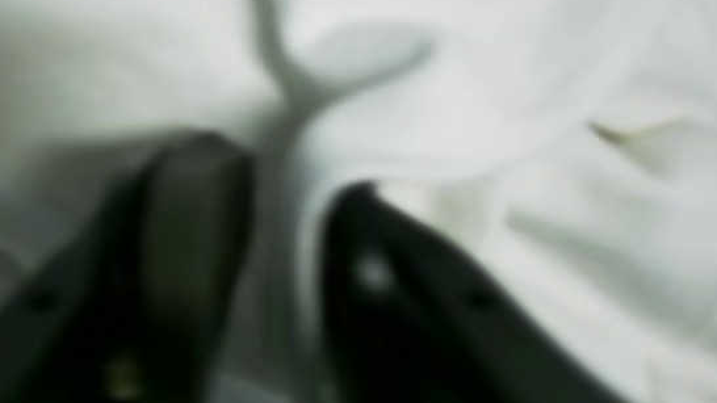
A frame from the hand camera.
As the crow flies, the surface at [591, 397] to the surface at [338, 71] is 7.3 cm.
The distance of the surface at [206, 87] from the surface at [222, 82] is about 0.3 cm.
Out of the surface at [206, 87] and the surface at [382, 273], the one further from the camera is the surface at [206, 87].
